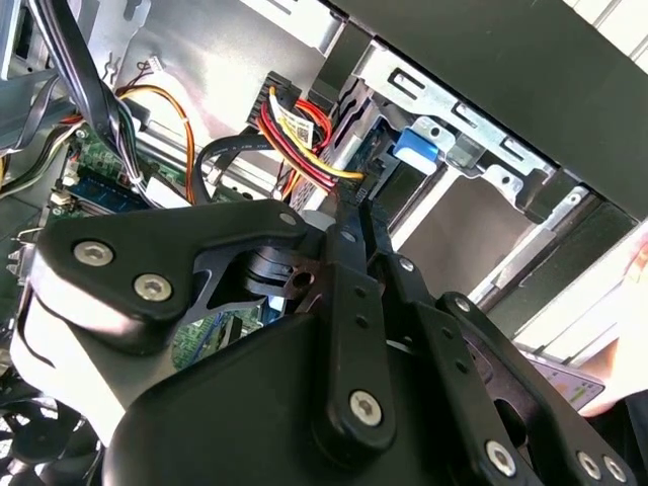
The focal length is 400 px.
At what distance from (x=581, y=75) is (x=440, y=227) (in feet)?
0.487

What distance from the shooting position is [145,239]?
8.1 cm

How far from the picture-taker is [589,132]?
5.22 inches

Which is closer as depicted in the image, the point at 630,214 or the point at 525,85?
the point at 525,85

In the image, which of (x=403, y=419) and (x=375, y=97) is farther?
(x=375, y=97)

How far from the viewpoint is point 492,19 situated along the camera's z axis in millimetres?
115

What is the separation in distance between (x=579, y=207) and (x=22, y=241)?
0.355 metres

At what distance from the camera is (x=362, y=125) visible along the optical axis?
165 mm

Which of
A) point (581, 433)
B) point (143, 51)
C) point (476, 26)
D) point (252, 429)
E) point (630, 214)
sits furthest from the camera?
point (143, 51)

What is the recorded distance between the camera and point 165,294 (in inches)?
2.80

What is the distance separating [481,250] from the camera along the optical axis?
0.691ft

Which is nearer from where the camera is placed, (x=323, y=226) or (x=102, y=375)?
(x=102, y=375)

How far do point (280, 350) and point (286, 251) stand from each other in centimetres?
4.1

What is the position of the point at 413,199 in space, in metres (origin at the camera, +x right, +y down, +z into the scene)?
(0.038, -0.017, 0.167)

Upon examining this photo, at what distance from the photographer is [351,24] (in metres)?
0.119

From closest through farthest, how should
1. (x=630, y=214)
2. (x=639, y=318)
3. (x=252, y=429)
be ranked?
(x=252, y=429), (x=630, y=214), (x=639, y=318)

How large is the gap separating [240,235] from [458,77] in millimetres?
83

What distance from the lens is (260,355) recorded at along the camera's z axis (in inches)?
2.88

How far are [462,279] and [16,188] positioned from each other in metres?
0.321

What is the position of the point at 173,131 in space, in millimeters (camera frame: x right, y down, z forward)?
(-111, -82, 300)

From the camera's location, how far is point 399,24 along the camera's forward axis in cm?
11.6

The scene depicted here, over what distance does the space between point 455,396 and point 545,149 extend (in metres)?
0.100

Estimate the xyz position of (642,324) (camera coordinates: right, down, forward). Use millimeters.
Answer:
(317, 83, 393)
